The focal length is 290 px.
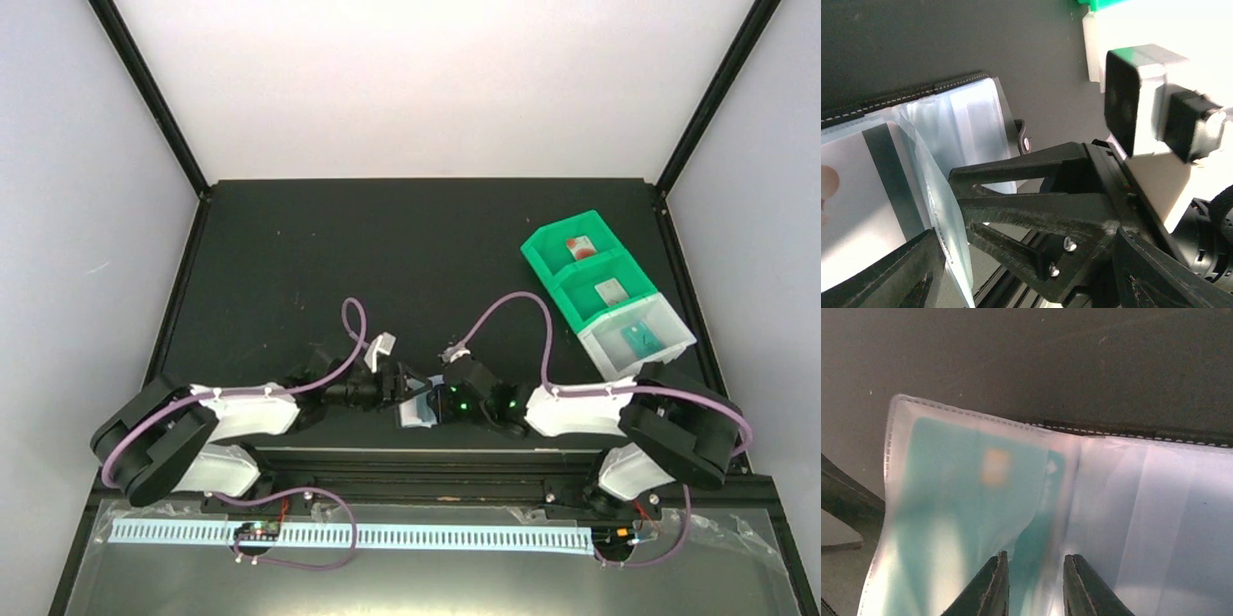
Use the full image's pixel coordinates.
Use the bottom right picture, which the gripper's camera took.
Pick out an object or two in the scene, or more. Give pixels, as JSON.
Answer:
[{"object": "teal credit card", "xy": [965, 514]}]

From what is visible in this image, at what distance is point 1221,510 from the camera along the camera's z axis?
0.273 ft

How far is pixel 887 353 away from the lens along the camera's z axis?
0.590ft

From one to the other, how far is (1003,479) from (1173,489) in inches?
2.25

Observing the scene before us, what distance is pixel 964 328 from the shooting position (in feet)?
0.488

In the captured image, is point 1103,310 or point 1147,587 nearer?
point 1147,587

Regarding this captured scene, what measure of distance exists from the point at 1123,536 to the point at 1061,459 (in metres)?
0.033

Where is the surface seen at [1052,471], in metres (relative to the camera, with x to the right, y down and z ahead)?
(0.009, 0.003, 0.103)

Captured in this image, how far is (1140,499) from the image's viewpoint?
8.8 centimetres

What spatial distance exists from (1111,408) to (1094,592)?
0.066 m

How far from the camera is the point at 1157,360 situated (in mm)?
100

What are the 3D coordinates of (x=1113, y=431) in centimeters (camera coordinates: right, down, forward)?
(3.1, -1.1, 10.4)

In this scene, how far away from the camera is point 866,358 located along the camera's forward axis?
0.629ft

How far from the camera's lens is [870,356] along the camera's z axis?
0.189 metres

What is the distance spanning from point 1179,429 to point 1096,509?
3.7cm

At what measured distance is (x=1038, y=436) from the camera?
0.106m

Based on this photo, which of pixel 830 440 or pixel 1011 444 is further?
pixel 830 440

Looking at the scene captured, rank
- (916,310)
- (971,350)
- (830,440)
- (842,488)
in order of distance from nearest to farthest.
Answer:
(842,488) → (971,350) → (916,310) → (830,440)
